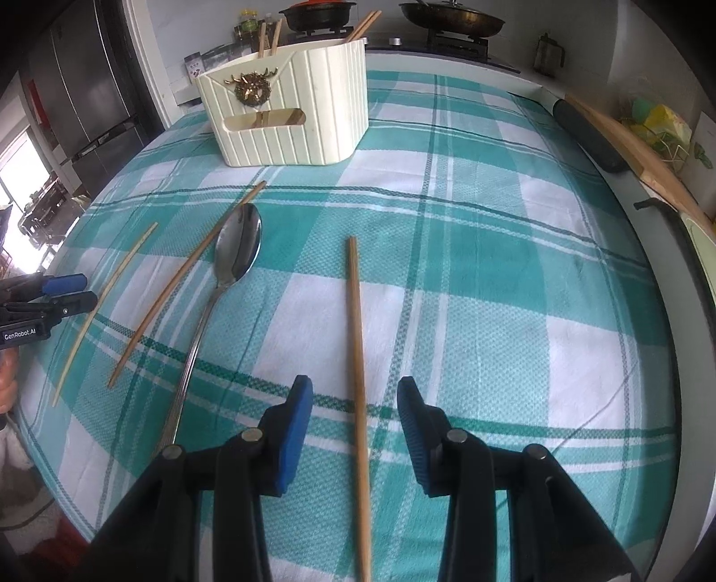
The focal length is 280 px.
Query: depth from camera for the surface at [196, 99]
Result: about 56.4 centimeters
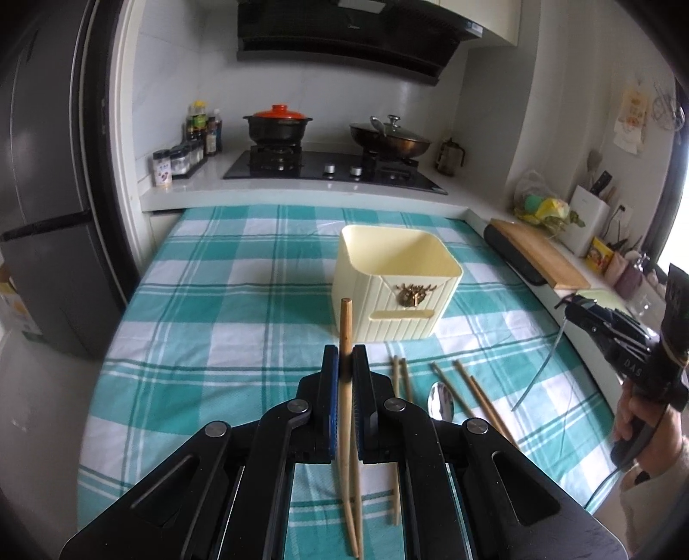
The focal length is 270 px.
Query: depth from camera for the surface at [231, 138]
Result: about 101.4 centimeters
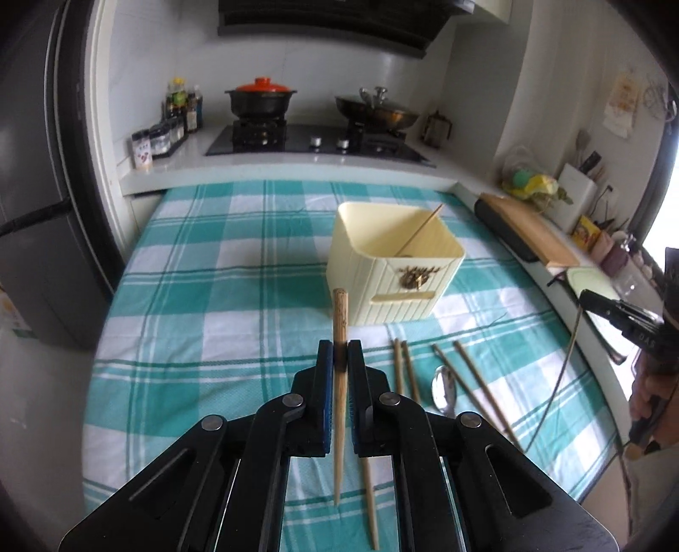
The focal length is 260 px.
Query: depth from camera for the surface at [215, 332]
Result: about 32.2 centimeters
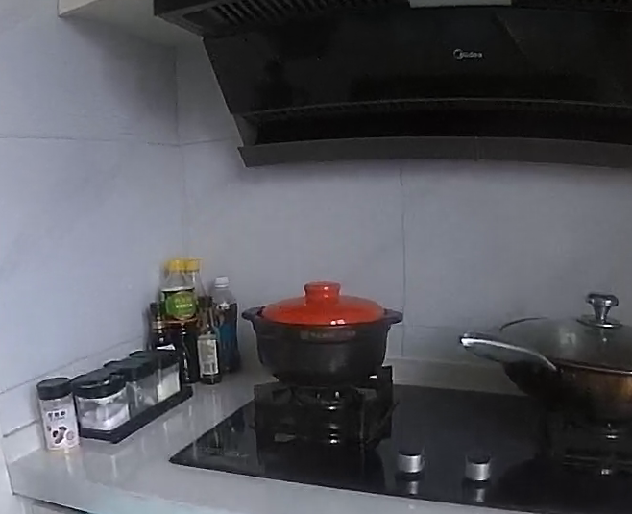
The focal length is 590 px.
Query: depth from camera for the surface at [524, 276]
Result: about 107.6 centimeters
